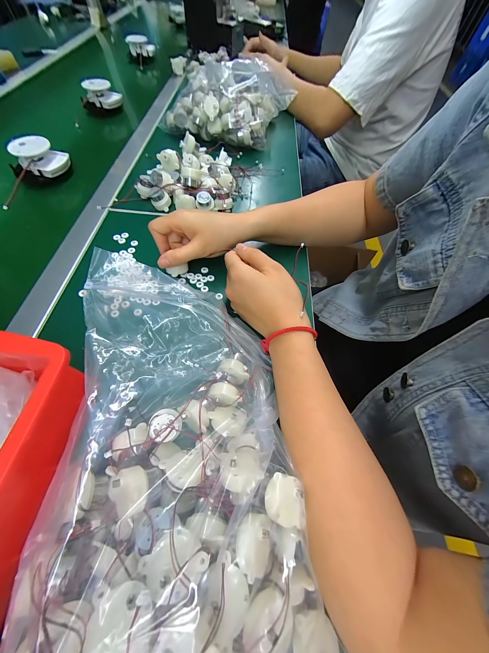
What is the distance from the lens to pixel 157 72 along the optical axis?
77.5 centimetres

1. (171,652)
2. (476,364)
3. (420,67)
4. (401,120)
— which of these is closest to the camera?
(171,652)

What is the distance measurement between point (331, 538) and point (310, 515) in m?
0.017

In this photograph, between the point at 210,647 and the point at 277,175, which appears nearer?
the point at 210,647

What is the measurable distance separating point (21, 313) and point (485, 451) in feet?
1.620

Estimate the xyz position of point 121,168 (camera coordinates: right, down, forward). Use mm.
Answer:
(-251, -323, 454)

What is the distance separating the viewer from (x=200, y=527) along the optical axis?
156 mm

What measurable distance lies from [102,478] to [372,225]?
467 millimetres

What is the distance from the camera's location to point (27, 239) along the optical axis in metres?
0.668

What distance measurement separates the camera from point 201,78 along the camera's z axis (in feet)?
1.555

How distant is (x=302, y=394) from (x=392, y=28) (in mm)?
771

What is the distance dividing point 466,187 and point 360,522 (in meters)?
0.285

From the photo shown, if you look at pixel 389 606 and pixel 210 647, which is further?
pixel 389 606

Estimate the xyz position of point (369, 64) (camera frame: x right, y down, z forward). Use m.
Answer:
(0.279, -0.584, 0.495)

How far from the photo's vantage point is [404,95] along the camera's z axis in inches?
23.31

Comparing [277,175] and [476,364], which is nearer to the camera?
[476,364]

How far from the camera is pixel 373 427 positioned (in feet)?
0.897

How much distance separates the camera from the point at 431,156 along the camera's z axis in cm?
22.6

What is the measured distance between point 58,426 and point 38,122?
858 mm

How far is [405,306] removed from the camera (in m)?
0.247

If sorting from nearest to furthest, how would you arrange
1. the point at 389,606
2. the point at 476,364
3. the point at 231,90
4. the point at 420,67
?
the point at 389,606 → the point at 476,364 → the point at 231,90 → the point at 420,67

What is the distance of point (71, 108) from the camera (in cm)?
68.6

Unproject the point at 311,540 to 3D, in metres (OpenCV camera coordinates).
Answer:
(0.047, 0.151, 0.157)
